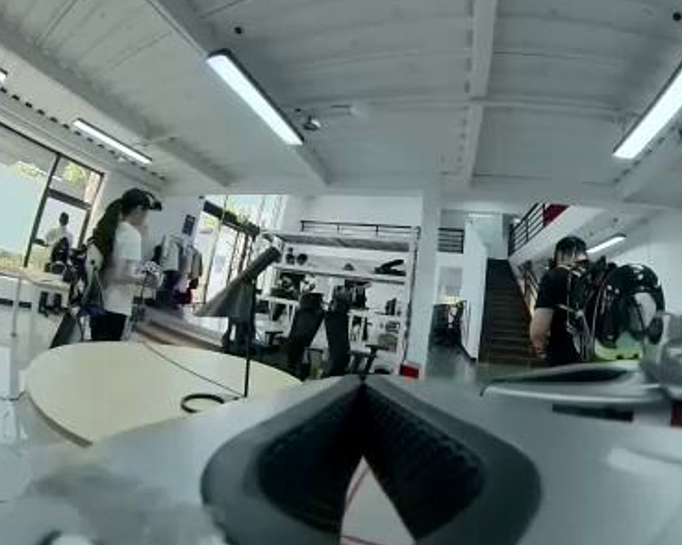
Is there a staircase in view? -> Yes, there is.
i need the depth for the point at 584,167
In m, please. Reply in plain English. -> The image puts the point at 584,167 at a depth of 2.14 m.
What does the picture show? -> A bright indoor workspace with people standing near tables, metal shelving behind them, and a dark gripper in the foreground.
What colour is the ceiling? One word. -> White
Which is farther from the spot the photo was taken from, the lamp at 236,293 or the point at 299,316? Reply in plain English. -> Seen from the camera, of the lamp at 236,293 and the point at 299,316 the further one is the point at 299,316.
Who is nearer to the camera, the point at 171,397 or the point at 605,230? Reply in plain English. -> Out of the point at 171,397 and the point at 605,230, closest to the camera is the point at 171,397.
